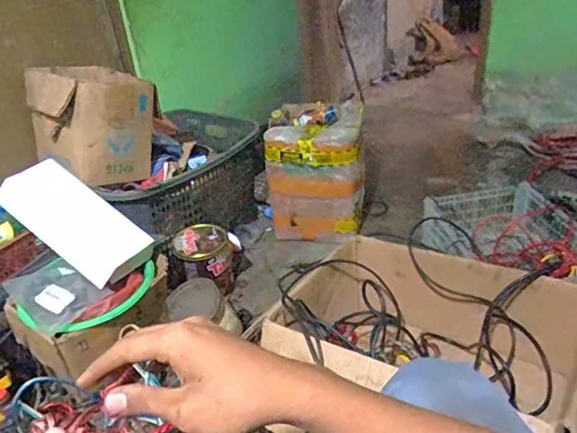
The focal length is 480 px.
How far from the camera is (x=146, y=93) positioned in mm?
1151

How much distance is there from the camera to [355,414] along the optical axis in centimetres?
31.5

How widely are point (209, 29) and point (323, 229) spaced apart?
855 mm

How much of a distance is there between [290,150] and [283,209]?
0.675ft

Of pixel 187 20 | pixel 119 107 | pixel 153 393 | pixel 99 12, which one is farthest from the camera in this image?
pixel 187 20

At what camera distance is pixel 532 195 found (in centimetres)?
121.6

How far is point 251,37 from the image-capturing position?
5.541 feet

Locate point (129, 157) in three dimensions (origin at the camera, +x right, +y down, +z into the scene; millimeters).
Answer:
(-395, -148, 1198)

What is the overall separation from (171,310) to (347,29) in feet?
6.057

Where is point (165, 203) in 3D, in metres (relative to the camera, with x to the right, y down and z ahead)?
(-0.305, -0.032, 1.196)

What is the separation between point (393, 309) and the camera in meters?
1.029

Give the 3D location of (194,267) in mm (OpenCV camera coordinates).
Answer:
(-232, 127, 1194)

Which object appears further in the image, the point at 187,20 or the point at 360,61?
the point at 360,61

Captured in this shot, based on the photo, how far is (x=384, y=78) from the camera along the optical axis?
8.421ft

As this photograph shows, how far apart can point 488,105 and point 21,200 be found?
169.9cm

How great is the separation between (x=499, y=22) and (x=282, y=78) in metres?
0.748

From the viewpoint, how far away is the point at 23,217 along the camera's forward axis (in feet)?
3.359

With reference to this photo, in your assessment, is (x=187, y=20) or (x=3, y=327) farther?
(x=187, y=20)

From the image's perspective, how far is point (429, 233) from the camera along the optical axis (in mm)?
1313

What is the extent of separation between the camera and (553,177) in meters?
1.548

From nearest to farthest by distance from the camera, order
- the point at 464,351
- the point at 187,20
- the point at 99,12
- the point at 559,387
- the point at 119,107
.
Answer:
the point at 559,387 → the point at 464,351 → the point at 119,107 → the point at 99,12 → the point at 187,20

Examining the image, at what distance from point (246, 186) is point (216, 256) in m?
0.381

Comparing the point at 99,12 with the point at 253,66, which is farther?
the point at 253,66
